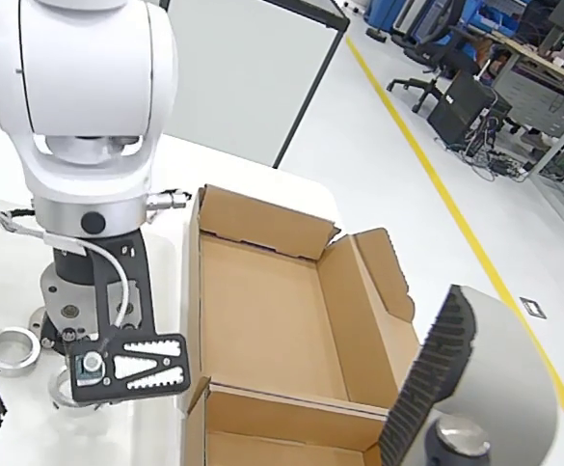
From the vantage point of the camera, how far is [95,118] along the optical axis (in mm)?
262

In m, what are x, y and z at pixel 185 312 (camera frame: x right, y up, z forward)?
(-0.118, -0.091, 0.529)

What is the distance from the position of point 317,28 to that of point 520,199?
122.31 inches

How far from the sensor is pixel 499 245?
291.9 centimetres

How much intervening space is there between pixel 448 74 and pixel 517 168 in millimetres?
1062

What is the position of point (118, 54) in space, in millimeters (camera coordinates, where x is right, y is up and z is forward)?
(-88, 94, 250)

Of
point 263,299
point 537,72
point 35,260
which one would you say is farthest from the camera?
point 537,72

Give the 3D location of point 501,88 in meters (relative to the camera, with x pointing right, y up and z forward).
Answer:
(1.674, 1.112, 3.958)

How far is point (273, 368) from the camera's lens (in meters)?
0.532

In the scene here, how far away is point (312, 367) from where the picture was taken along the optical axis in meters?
0.561

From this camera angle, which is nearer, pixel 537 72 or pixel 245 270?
pixel 245 270

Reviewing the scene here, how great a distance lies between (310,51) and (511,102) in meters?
3.442

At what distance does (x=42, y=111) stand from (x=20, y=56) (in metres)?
0.028

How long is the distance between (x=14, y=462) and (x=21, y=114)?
275 mm

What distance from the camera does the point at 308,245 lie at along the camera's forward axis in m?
0.716

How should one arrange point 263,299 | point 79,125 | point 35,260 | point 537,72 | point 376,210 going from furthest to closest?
1. point 537,72
2. point 376,210
3. point 263,299
4. point 35,260
5. point 79,125

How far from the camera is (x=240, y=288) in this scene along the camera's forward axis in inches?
24.04

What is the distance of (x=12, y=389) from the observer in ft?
1.234

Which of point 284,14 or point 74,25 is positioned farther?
point 284,14

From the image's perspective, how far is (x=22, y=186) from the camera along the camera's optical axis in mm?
581

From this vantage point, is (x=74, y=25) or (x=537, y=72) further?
(x=537, y=72)

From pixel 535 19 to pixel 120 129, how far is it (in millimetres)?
4896

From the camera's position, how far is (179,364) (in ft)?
0.831
